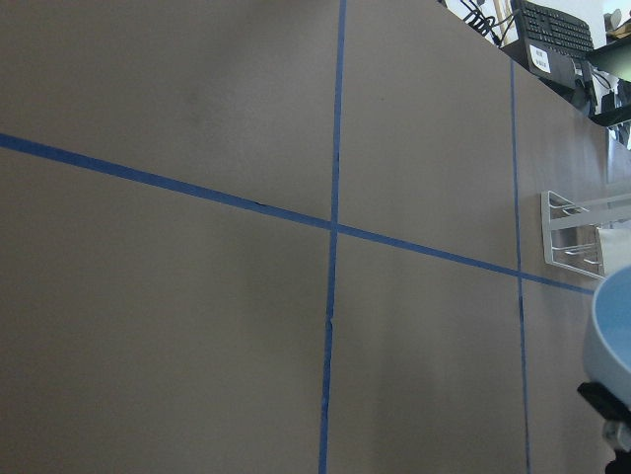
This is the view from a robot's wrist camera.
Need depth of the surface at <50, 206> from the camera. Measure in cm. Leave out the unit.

34.3

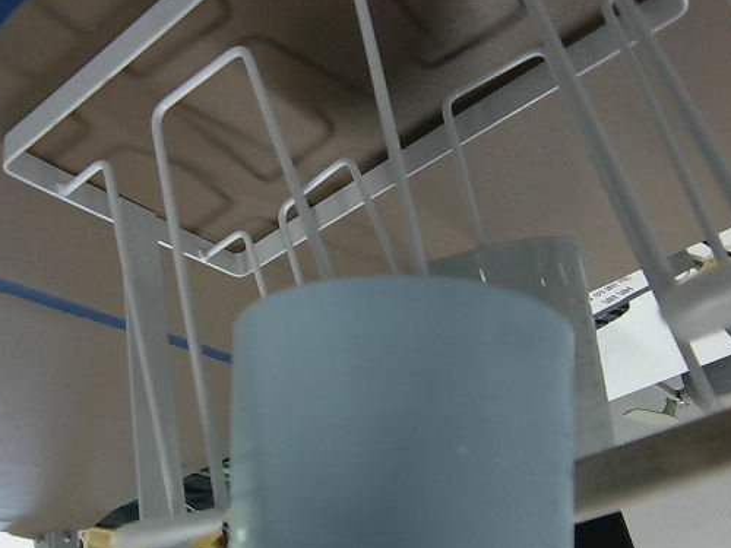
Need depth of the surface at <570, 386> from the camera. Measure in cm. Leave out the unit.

13.1

